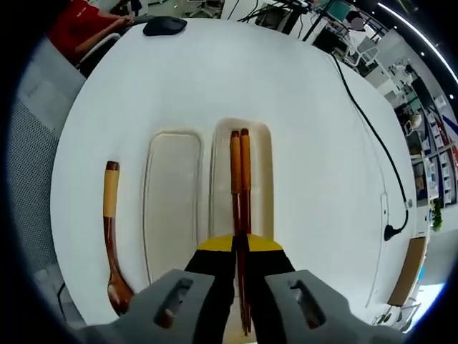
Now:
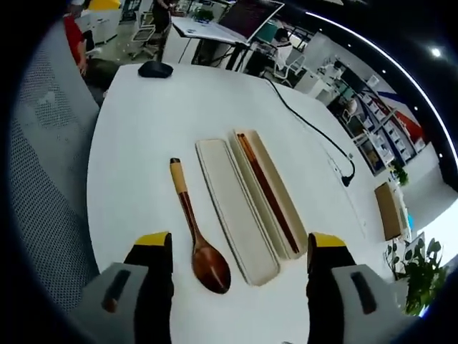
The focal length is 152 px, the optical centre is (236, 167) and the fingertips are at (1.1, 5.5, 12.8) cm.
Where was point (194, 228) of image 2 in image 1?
[111, 264]
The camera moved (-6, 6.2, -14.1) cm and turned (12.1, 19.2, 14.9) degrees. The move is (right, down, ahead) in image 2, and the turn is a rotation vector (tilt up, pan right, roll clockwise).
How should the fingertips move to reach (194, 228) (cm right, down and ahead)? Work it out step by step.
In image 1: (111, 264)
Lens distortion: too large to triangulate
Depth by eye: about 16.6 cm
Right of the camera: about -5.1 cm
Down from the camera: about 7.2 cm
From the fingertips = (right, down, depth) - fingertips = (-5.1, 7.2, 16.6) - (1.1, 5.5, 12.8) = (-6.2, 1.7, 3.8) cm
Between the fingers? no
